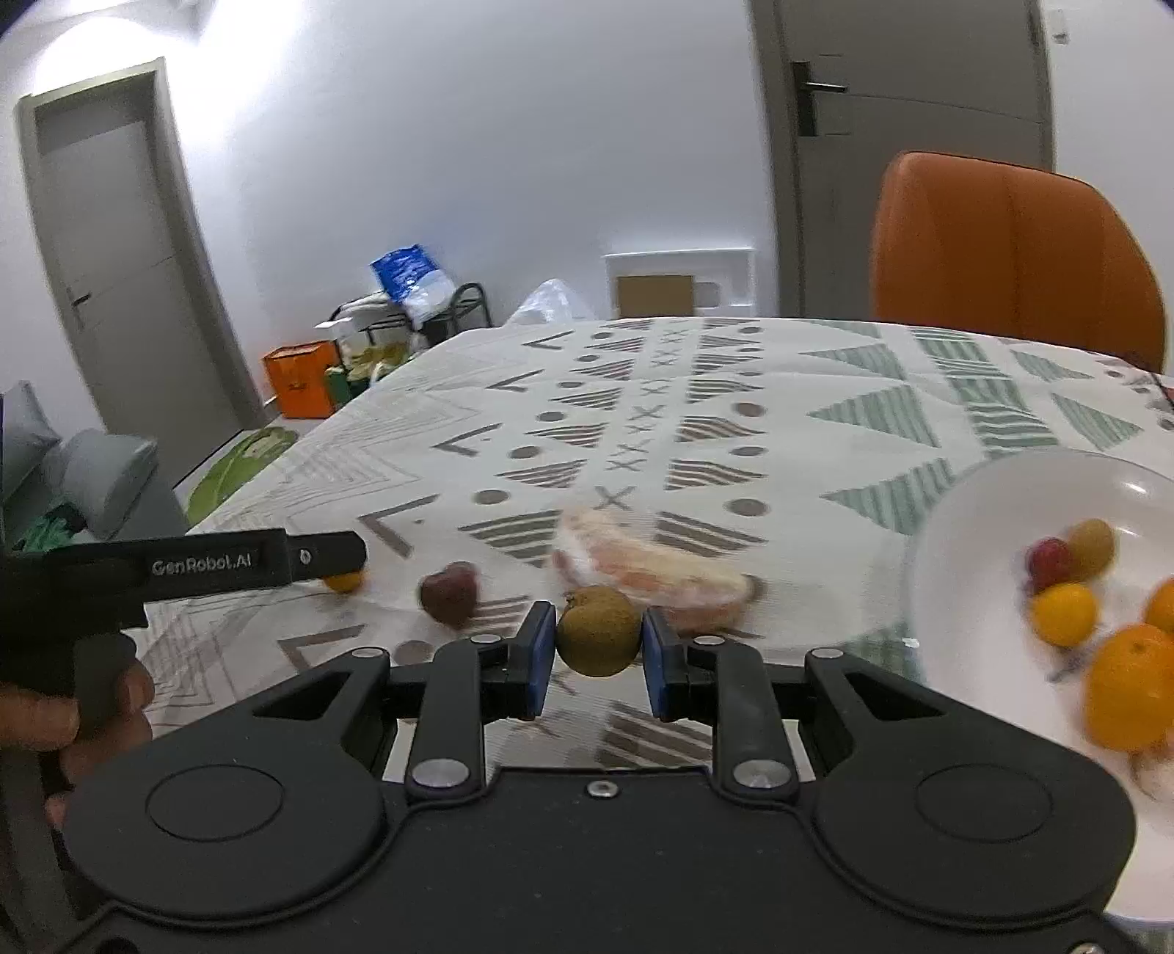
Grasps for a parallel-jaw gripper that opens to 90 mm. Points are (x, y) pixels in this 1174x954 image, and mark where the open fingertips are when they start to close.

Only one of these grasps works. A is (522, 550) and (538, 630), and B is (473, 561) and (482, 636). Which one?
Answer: B

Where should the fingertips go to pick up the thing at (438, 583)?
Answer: [[455, 563], [460, 647]]

